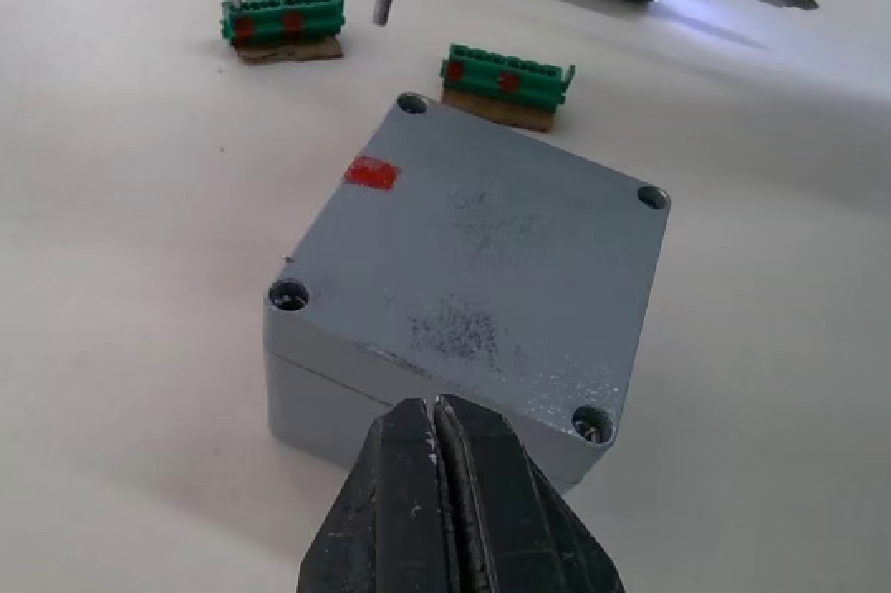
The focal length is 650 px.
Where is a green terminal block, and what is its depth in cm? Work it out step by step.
Location: (472, 70)
Endpoints: (443, 67), (565, 89)
Size in the image = sqrt((565 - 443)**2 + (89 - 67)**2) = 124 px
Actual size ~ 4.4 cm
Depth = focal length * actual size / size in the image = 650 * 4.4 / 124 = 23.1 cm
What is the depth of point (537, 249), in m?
0.138
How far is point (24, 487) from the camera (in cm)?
14.3
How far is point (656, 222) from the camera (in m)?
0.149
